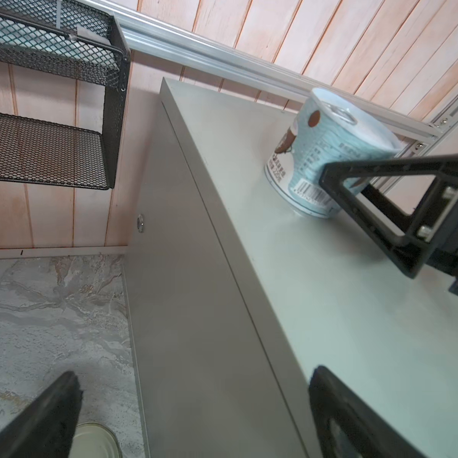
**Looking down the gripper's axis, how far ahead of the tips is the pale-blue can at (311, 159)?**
~12.8 centimeters.

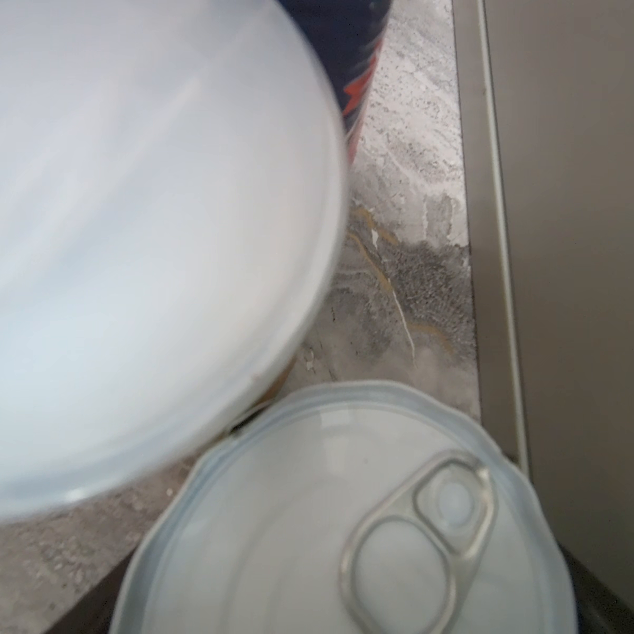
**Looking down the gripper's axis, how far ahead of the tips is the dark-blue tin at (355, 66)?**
~3.5 centimeters.

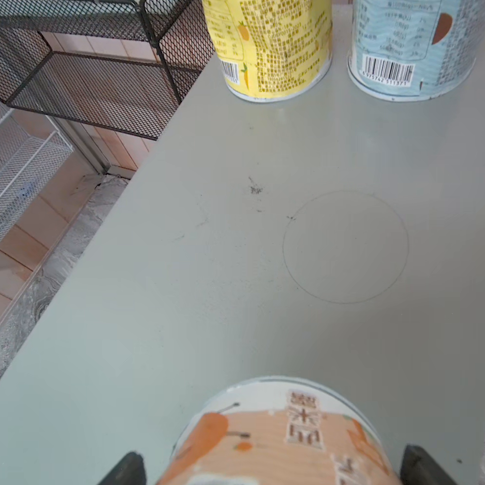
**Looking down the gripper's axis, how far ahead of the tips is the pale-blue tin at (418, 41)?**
~13.5 centimeters.

